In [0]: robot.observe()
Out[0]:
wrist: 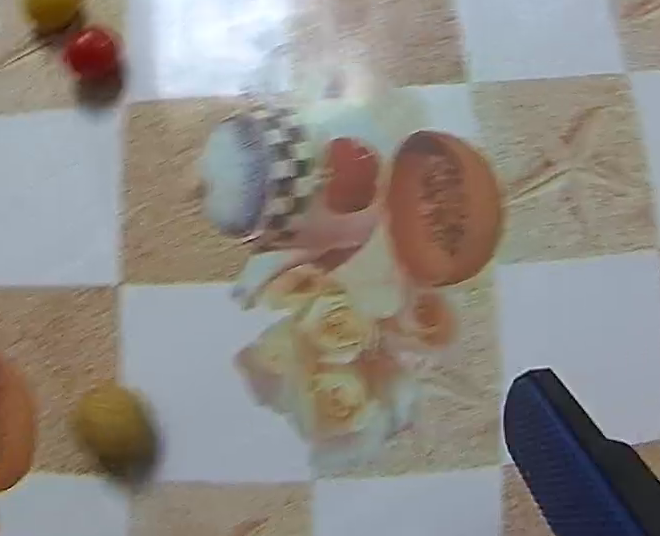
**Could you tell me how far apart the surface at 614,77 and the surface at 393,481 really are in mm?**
165

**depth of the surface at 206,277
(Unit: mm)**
201

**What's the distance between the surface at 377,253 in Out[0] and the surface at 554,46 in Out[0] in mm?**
105

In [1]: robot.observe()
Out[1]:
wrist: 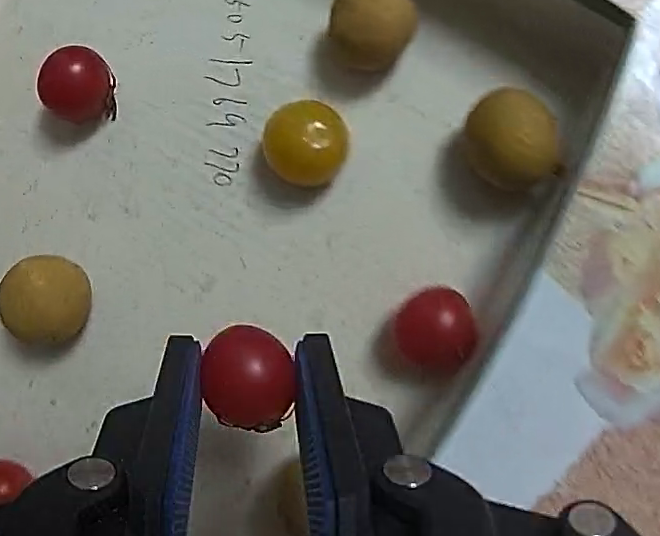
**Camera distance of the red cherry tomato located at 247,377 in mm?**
116

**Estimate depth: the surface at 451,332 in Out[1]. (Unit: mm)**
150

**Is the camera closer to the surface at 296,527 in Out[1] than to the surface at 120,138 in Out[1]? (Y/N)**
Y.

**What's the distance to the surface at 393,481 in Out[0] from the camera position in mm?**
192

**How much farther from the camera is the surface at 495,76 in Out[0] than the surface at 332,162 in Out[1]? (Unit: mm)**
55

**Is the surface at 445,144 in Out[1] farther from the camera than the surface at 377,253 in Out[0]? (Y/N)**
N.

